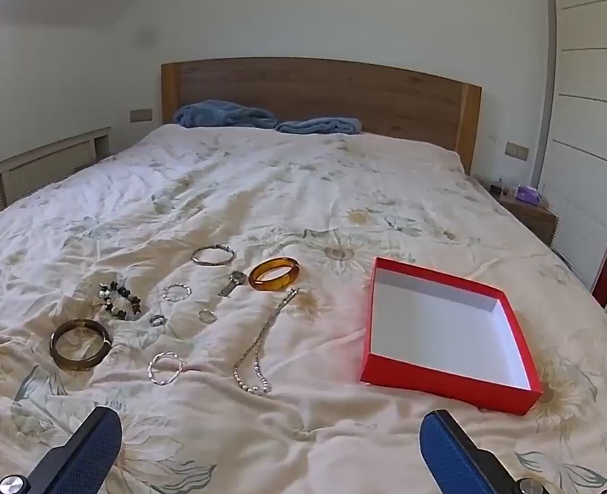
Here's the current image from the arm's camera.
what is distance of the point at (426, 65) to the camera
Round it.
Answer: Around 69 inches.
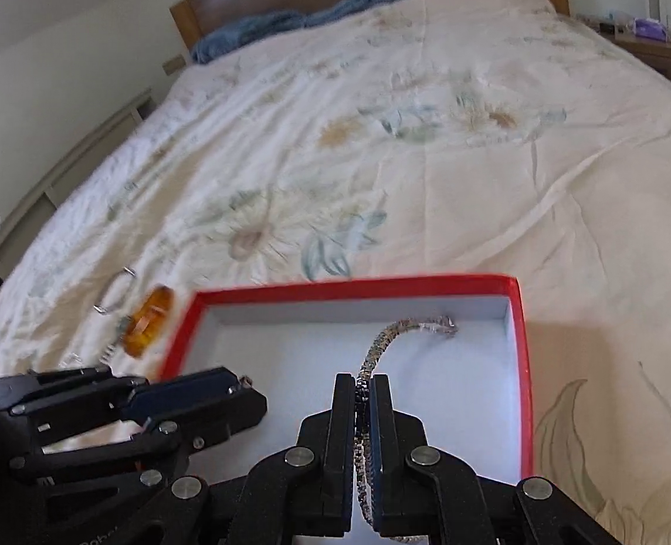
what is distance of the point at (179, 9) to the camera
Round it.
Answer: Around 55 inches.
